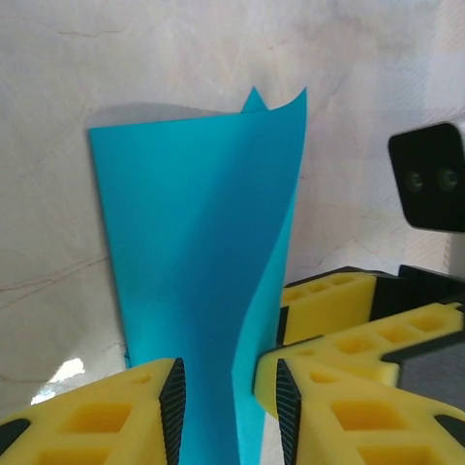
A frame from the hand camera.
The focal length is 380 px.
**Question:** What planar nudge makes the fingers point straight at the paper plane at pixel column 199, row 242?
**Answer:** Left 0.9 cm, up 1.8 cm.

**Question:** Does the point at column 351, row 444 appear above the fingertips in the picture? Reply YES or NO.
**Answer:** NO.

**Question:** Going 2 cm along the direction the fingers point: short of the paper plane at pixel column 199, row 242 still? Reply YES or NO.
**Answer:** YES.

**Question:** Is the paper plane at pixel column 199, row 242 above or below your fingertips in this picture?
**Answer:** Above.

